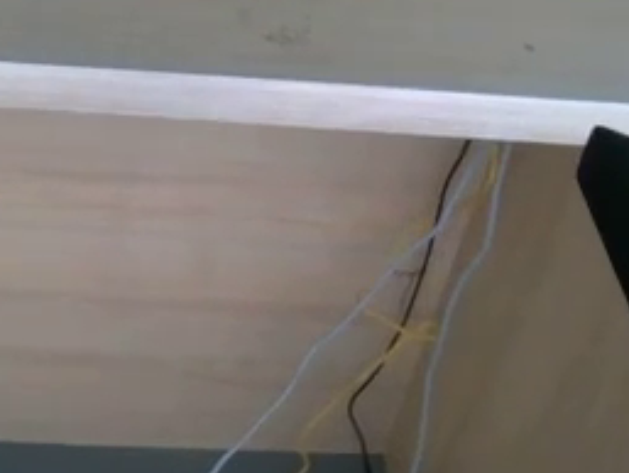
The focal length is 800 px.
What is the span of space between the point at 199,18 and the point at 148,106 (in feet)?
0.16

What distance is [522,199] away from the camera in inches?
31.59

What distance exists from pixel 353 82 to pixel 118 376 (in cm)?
86.5

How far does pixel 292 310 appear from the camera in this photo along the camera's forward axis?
1.00 m

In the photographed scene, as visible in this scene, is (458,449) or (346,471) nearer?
(458,449)

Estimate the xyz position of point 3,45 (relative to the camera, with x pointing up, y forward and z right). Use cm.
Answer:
(6.4, 25.3, -10.6)

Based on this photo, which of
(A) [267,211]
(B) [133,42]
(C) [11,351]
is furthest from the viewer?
(C) [11,351]

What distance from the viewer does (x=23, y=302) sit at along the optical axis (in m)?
0.94

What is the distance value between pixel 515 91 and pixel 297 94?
7.6 cm

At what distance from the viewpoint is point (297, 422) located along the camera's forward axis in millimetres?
1125

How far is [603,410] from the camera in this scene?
2.215 feet

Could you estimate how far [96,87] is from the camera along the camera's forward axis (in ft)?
0.84

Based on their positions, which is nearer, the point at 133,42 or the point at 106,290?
the point at 133,42

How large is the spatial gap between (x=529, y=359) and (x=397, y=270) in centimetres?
20.8

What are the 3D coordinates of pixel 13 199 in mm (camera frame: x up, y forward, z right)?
(39, 838, -334)

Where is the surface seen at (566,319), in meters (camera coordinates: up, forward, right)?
(-0.071, 0.726, 0.214)

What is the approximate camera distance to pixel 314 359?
41.04 inches

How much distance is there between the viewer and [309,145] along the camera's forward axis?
838 millimetres

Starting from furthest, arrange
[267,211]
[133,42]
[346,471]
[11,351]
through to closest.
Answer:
[346,471]
[11,351]
[267,211]
[133,42]

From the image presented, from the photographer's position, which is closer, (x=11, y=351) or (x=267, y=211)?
(x=267, y=211)

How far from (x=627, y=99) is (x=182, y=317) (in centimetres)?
76.6

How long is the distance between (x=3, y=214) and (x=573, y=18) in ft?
2.26

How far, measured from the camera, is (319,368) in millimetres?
1054
